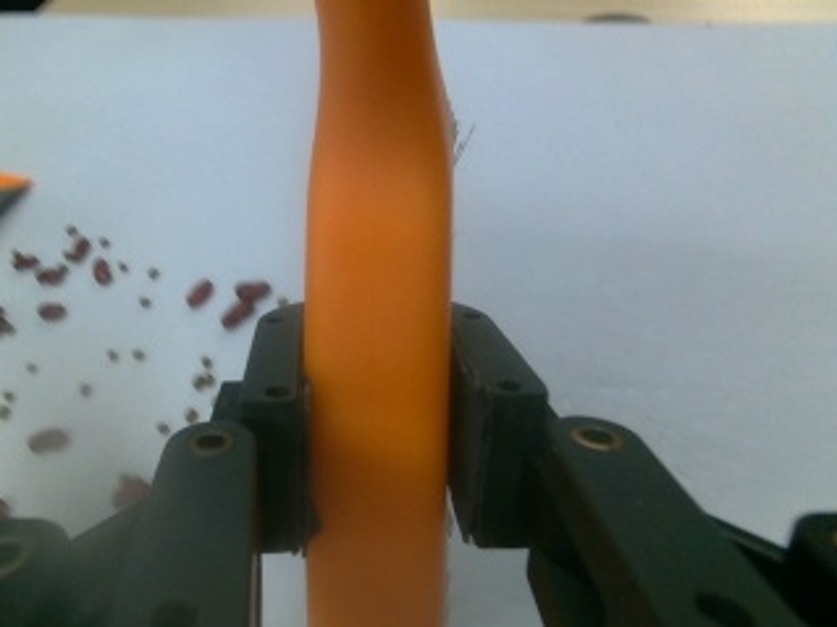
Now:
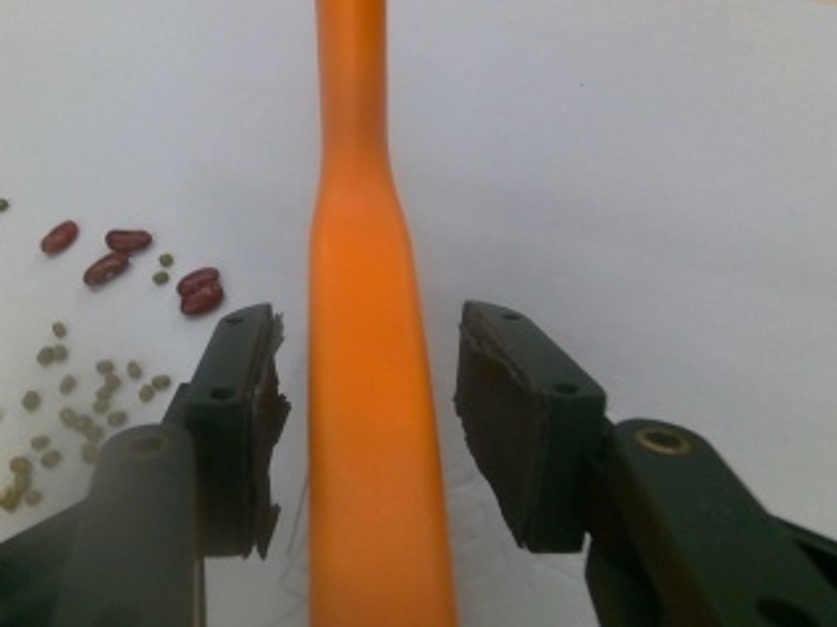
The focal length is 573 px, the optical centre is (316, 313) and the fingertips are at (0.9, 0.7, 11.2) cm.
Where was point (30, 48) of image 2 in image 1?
[162, 152]
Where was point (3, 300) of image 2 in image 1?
[163, 344]
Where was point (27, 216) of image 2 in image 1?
[174, 280]
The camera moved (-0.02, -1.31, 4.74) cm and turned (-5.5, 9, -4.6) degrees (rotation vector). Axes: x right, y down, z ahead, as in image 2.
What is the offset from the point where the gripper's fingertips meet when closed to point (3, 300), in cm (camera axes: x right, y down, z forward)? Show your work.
Same point in image 1: (163, 344)
Lens distortion: small
Corrected for the turn = (163, 344) rotated by (5.5, -9, 4.6) degrees = (62, 272)
Parallax in x = 62 - 3 = 59 px
Pixels from centre = 62 - 316 = -254 px
Depth = (focal length × move right - pixels from centre × move ahead) / parallax = (573 × (-0.02) - (-254) × 4.74) / 59 = (-11.46 - (-1203.96)) / 59 = 1192.5 / 59 = 20.2 cm
Right of the camera = (x - centre x) × depth / focal length = (3 - 316) × 20.2 / 573 = -11.0 cm
Down from the camera = (y - centre y) × depth / focal length = (300 - 313) × 20.2 / 573 = -0.5 cm
Offset = (right, down, depth) - fingertips = (-11.0, -0.5, 20.2) - (0.9, 0.7, 11.2) = (-11.9, -1.2, 9.0) cm
If I closed now, would that point be between the fingertips? no
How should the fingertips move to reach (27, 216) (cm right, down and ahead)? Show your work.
Same point in image 1: (174, 280)
Lens distortion: small
Corrected for the turn = (174, 280) rotated by (5.5, -9, 4.6) degrees = (77, 205)
Parallax in x = 77 - 27 = 50 px
Pixels from centre = 77 - 316 = -239 px
Depth = (focal length × move right - pixels from centre × move ahead) / parallax = (573 × (-0.02) - (-239) × 4.74) / 50 = (-11.46 - (-1132.86)) / 50 = 1121.4 / 50 = 22.4 cm
Right of the camera = (x - centre x) × depth / focal length = (27 - 316) × 22.4 / 573 = -11.3 cm
Down from the camera = (y - centre y) × depth / focal length = (216 - 313) × 22.4 / 573 = -3.8 cm
Offset = (right, down, depth) - fingertips = (-11.3, -3.8, 22.4) - (0.9, 0.7, 11.2) = (-12.2, -4.5, 11.2) cm
If I closed now, would that point be between the fingertips? no
